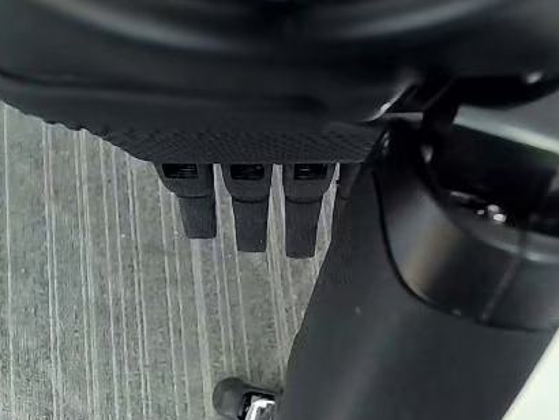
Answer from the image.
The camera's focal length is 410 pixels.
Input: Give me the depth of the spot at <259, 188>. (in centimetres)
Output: 13.6 centimeters
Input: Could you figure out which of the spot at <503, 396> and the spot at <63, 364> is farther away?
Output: The spot at <63, 364>
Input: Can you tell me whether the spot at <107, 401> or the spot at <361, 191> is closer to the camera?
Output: The spot at <361, 191>
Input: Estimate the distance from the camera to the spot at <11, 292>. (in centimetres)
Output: 54.6 centimeters
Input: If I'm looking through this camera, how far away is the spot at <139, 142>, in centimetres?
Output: 8.6 centimeters
